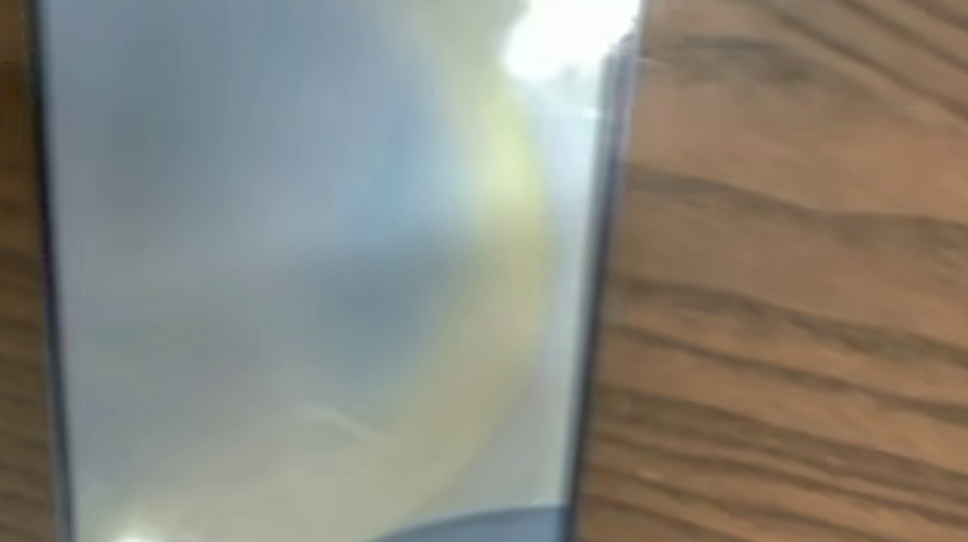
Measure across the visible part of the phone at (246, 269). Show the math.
Real size ≈ 7.6 cm
Edge pixels: (47, 269), (601, 269)
Apparent size = 601 - 47 = 554 px
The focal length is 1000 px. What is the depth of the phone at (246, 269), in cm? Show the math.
Depth = focal length * real size / apparent size = 1000 * 7.6 / 554 = 13.7 cm
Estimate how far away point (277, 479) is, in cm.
14.2
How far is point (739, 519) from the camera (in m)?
0.16
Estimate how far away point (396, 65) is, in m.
0.12
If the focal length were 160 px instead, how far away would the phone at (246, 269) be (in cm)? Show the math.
Depth = focal length * real size / apparent size = 160 * 7.6 / 554 = 2.2 cm
